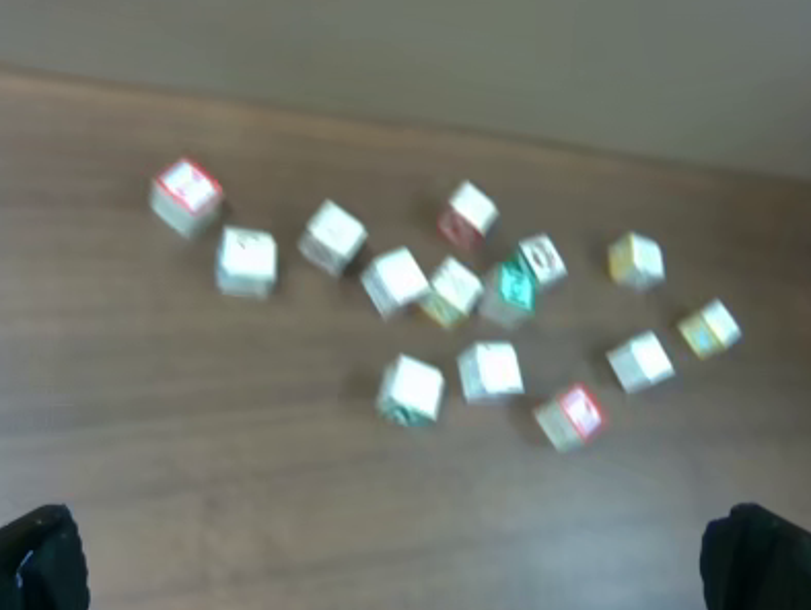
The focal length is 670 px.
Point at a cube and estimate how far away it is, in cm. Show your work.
Position in the image: (332, 240)
Opposite edges: (315, 262), (349, 215)
Size in the image = √((349 - 315)² + (262 - 215)²) = 58 px
Physical size ≈ 4.0 cm
Distance = focal length × physical size / size in the image = 670 × 4.0 / 58 = 46.2 cm
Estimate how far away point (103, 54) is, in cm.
44.8
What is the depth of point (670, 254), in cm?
62.6
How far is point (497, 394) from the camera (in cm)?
47.2
